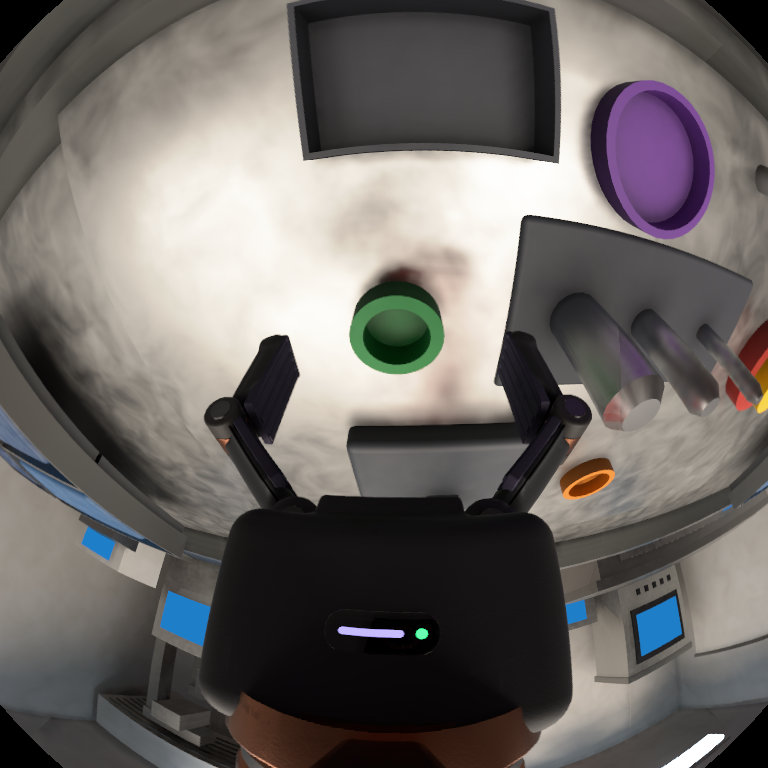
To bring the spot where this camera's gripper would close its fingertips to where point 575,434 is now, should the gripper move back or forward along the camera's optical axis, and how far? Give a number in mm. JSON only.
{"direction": "back", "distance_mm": 50}

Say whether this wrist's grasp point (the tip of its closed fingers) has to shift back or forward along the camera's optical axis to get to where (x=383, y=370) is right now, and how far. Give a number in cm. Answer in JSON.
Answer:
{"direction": "forward", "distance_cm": 5.7}

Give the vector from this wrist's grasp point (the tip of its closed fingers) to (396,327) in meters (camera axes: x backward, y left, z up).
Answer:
(-0.057, -0.002, 0.022)

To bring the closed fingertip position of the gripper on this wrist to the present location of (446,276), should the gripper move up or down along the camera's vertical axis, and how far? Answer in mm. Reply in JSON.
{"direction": "up", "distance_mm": 48}

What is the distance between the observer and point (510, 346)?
0.118m

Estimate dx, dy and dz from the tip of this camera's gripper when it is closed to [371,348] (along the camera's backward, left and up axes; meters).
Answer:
(-0.053, 0.014, 0.008)

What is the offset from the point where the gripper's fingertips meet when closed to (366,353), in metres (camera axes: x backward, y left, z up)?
(-0.048, 0.017, 0.004)

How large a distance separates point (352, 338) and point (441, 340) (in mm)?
53

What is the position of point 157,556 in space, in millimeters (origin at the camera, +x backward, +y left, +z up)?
(-1634, 1796, -1368)

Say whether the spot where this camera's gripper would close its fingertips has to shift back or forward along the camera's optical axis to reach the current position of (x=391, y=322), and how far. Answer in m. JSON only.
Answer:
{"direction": "forward", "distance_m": 0.055}

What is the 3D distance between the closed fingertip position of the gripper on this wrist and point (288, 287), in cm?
8.9

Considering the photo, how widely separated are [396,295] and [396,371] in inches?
2.10

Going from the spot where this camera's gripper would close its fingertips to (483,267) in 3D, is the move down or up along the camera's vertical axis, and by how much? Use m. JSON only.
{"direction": "up", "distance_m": 0.053}

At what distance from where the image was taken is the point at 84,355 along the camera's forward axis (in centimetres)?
27.7

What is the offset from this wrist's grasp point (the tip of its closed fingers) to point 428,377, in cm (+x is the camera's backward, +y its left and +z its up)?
(-8.6, -2.7, -1.0)

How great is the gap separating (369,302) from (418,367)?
5.4cm

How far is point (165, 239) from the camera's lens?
147 millimetres

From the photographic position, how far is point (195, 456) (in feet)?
1.377

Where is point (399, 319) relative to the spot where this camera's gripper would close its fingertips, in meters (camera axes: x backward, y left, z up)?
(-0.053, -0.004, 0.026)

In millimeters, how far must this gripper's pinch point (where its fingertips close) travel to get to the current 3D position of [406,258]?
62
